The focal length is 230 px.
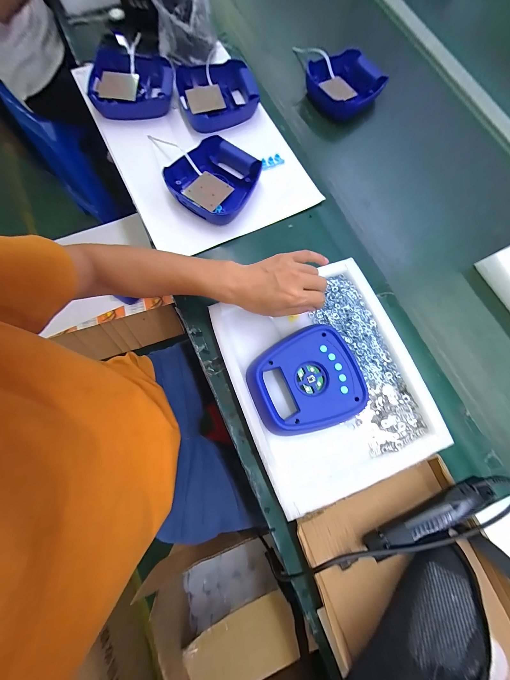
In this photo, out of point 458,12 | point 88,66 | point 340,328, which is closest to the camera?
point 340,328

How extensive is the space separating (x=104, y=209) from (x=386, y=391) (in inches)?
58.72

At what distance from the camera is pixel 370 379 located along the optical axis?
0.401 meters

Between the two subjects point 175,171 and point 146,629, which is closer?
point 175,171

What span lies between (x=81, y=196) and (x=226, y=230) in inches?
44.18

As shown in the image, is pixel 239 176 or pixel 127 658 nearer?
pixel 239 176

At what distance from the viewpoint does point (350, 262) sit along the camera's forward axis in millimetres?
432

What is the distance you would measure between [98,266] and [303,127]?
2.057 ft

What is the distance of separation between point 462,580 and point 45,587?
0.518 meters

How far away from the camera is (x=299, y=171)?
0.577 meters

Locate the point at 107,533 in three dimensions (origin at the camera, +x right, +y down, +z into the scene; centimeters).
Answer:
(-19.7, 25.8, 30.7)

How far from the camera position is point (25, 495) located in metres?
0.236

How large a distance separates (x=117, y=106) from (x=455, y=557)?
1.067 metres

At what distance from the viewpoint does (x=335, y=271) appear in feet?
1.420

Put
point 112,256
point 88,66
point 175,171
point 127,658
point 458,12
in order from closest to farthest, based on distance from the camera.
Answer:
point 112,256 < point 175,171 < point 88,66 < point 127,658 < point 458,12

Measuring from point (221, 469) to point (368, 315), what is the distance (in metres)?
0.467

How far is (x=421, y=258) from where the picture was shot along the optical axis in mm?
497

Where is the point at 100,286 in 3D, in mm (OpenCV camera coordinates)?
(-254, -88, 379)

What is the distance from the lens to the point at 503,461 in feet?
1.291

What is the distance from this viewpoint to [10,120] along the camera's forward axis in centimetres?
92.7

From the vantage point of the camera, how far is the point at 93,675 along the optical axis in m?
0.667

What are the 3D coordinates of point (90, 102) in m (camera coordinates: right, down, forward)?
(-0.367, -0.531, 0.515)
